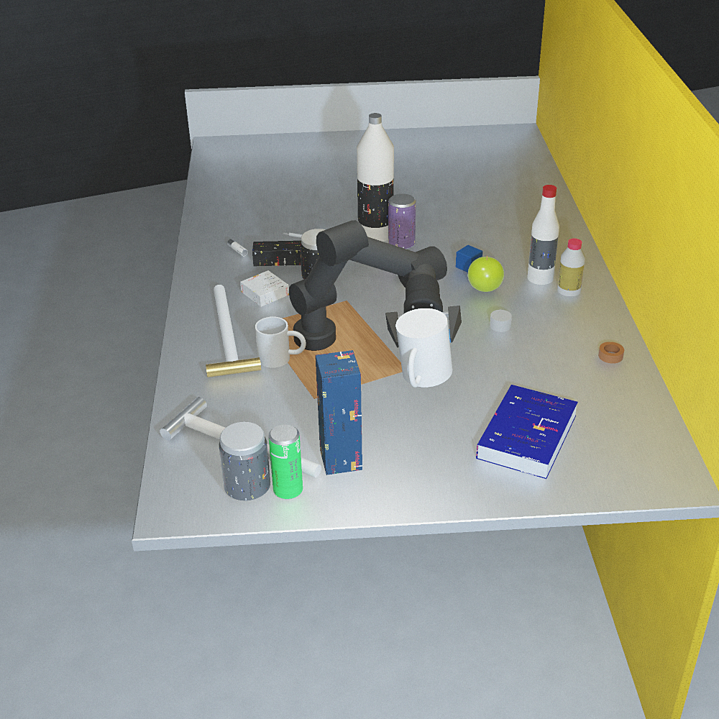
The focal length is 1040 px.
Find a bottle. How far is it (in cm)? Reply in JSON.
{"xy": [374, 178], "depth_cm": 244.3}
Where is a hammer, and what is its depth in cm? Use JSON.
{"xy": [229, 343], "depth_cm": 216.4}
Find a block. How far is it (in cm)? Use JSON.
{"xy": [466, 257], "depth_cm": 240.1}
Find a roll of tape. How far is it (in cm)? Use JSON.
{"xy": [610, 356], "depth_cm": 212.0}
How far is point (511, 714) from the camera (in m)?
2.33
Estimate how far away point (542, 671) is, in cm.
242.0
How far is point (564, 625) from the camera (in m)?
2.53
